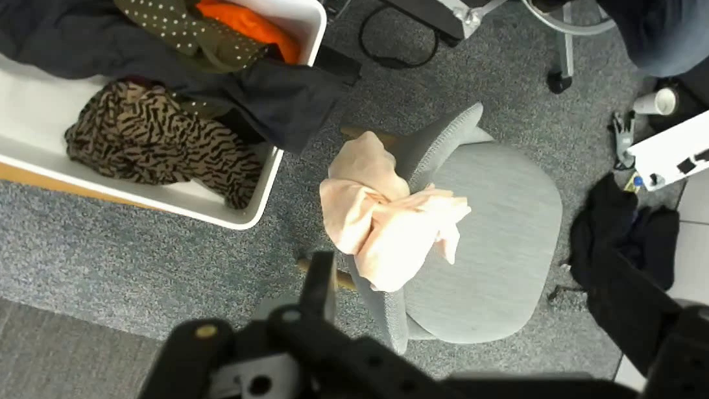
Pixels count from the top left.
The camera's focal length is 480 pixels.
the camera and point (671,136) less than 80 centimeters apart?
Nope
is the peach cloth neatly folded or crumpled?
it's crumpled up in a loose bunch.
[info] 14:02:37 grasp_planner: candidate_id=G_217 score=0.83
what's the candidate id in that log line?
the candidate id is G_217.
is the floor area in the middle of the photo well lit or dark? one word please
well-lit
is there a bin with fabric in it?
yes, a white one
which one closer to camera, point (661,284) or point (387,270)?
point (387,270)
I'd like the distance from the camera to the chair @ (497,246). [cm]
104.7
